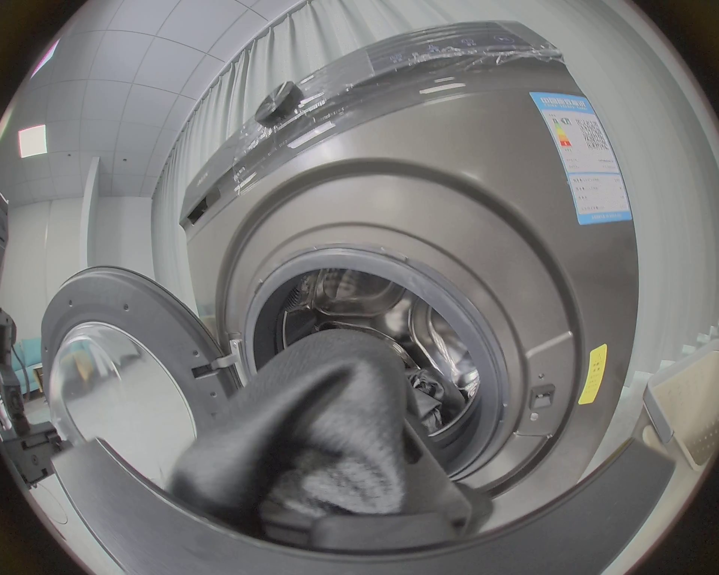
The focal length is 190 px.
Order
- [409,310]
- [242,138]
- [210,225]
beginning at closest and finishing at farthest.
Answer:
[242,138] → [210,225] → [409,310]

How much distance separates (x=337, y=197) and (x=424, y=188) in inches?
2.97

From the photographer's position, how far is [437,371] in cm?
36.8

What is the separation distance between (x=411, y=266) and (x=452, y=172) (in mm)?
78

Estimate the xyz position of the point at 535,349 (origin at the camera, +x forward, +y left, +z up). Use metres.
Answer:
(0.118, -0.139, -0.050)

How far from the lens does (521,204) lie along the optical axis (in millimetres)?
106

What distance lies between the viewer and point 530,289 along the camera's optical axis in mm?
115

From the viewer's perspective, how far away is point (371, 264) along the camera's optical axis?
15.9 cm

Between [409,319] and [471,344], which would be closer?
[471,344]

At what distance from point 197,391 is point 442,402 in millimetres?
401

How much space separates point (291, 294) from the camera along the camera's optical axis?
0.872 ft

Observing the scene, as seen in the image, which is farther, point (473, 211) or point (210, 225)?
point (210, 225)

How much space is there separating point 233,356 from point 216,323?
63 mm

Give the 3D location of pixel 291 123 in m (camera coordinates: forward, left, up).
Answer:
(0.155, 0.071, 0.166)

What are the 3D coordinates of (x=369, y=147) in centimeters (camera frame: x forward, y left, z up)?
(13.9, -0.7, 11.4)

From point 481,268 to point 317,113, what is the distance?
0.659 feet

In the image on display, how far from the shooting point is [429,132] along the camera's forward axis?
11.9cm

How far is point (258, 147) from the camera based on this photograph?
0.17m

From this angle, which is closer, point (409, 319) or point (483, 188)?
point (483, 188)

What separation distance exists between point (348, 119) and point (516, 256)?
0.18m

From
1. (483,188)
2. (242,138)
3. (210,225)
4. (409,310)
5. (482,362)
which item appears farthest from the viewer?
(409,310)

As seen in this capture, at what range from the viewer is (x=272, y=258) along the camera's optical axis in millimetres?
211

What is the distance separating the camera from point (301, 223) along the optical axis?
187 millimetres
